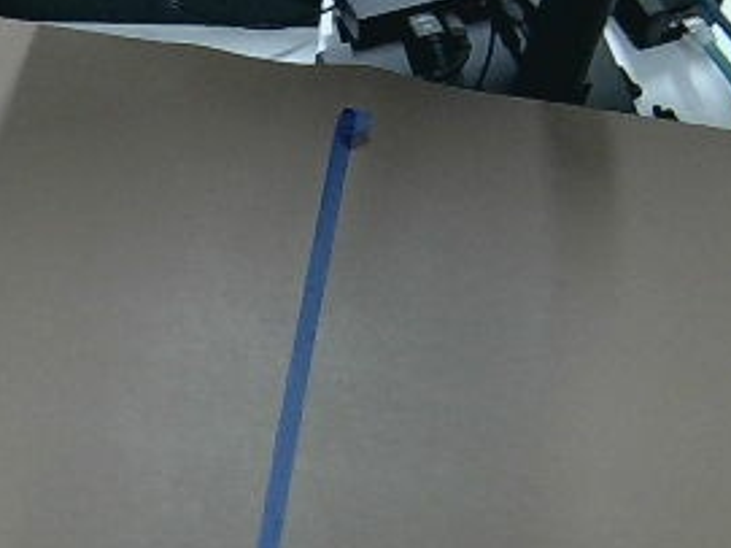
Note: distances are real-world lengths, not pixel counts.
How far do you reckon pixel column 581, row 287 is from pixel column 683, row 171?
0.09 metres
how far pixel column 17, row 184 from pixel column 103, row 514
0.19 metres
Distance of pixel column 524, row 228 from the lens?
0.64 metres
Pixel column 683, row 171 — depth?
0.66 metres
what is distance of pixel column 335, row 387 to the camera
0.59 metres
Ranking pixel column 103, row 514 and pixel column 17, row 184 by distance from the camera, which comes out farther?
pixel column 17, row 184
Checking: how far is pixel column 581, row 287 from my camera right now?
0.62 metres
What's the range from the camera to pixel column 543, row 444?
0.58 metres
